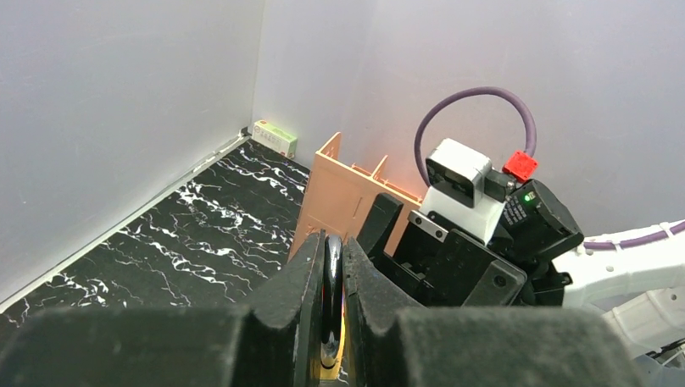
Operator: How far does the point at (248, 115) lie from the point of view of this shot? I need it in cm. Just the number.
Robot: 94.5
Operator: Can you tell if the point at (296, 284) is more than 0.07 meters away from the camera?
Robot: yes
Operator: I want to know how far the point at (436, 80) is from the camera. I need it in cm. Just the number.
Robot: 70.2
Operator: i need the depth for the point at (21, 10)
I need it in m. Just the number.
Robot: 0.405
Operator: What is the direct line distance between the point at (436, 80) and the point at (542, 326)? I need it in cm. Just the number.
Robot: 72.5
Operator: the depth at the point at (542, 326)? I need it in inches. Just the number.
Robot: 1.3
